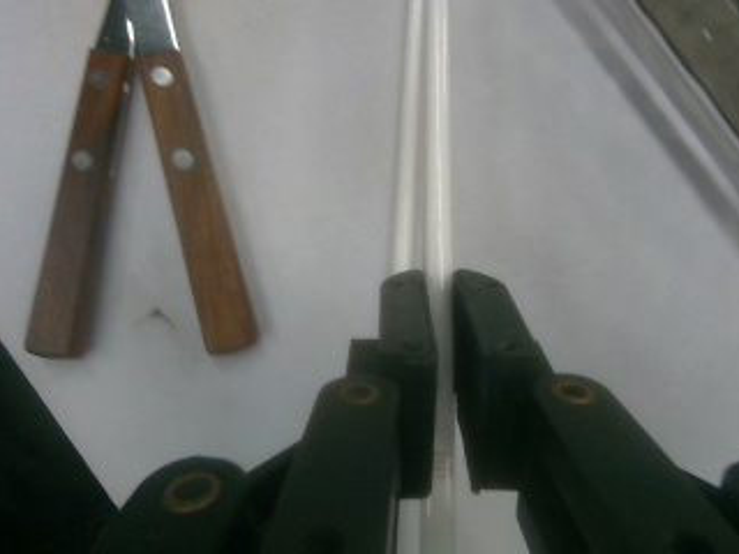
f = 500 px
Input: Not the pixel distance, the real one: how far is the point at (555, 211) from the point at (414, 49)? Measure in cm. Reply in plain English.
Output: Measured point to point, the point at (555, 211) and the point at (414, 49) are 7.3 cm apart.
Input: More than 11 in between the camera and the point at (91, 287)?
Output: no
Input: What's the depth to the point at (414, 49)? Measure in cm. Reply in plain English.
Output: The camera sees the point at (414, 49) at a depth of 17.0 cm.
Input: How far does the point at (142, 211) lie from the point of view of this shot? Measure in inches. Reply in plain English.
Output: Seen from the camera, the point at (142, 211) lies at a depth of 6.6 in.
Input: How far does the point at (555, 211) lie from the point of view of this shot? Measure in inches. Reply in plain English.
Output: In camera coordinates, the point at (555, 211) has a depth of 6.6 in.
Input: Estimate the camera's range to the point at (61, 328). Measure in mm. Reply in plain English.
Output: The distance between the lens and the point at (61, 328) is 155 mm.
